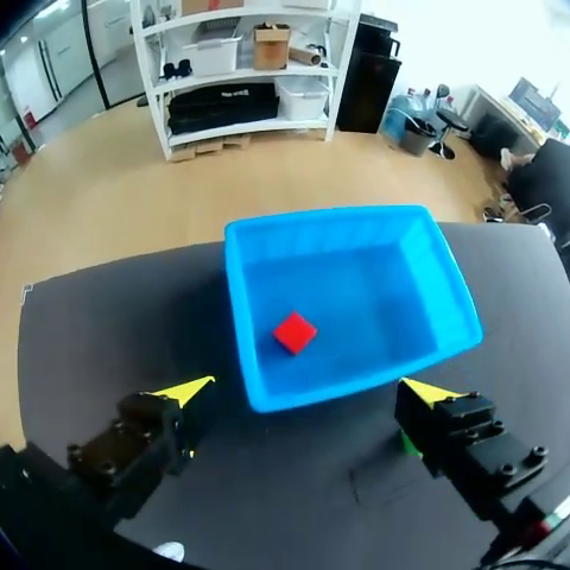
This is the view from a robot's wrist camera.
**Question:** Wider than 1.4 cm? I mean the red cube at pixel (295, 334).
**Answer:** yes

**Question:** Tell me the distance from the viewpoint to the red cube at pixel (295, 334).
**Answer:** roughly 22.3 cm

